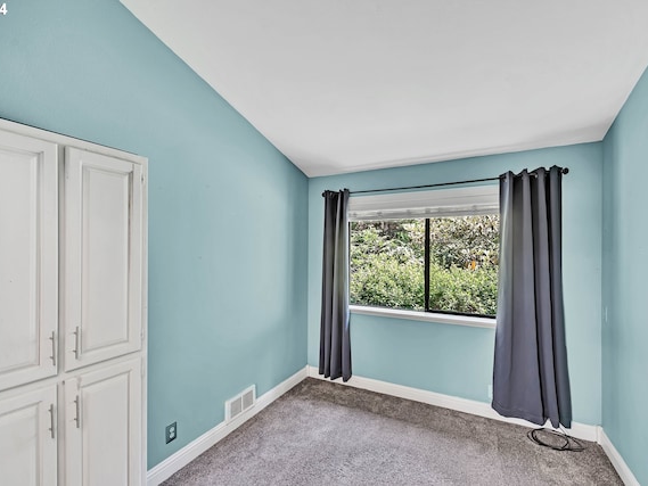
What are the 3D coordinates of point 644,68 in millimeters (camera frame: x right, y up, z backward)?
(1638, 892, -1630)

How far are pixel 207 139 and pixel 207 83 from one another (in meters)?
0.39

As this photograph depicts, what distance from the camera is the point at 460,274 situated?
2.95 metres

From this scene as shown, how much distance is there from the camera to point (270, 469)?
6.62 ft

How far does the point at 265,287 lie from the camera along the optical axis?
2878 mm

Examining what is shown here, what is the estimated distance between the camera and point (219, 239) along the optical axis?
7.75 ft

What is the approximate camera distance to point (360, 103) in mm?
2173

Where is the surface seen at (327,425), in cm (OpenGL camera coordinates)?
(3, -147, -254)

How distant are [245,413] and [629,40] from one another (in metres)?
3.29

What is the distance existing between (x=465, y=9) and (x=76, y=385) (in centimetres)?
231

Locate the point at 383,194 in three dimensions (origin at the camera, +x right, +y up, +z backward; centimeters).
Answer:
(59, 49, -317)

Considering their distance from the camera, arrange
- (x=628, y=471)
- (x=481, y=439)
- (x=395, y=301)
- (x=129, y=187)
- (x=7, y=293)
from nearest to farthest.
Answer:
(x=7, y=293) → (x=129, y=187) → (x=628, y=471) → (x=481, y=439) → (x=395, y=301)

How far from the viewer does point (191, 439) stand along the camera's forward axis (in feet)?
6.90

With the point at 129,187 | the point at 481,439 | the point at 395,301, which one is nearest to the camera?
the point at 129,187

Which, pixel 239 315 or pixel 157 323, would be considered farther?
pixel 239 315

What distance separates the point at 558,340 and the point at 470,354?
2.16 ft

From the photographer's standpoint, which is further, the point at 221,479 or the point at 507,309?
the point at 507,309

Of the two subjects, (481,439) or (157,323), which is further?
(481,439)

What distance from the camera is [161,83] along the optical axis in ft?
6.30

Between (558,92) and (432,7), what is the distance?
1022mm

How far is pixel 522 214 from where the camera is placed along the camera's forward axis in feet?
8.15

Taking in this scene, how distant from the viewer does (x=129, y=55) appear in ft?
5.74

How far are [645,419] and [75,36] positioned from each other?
11.4ft
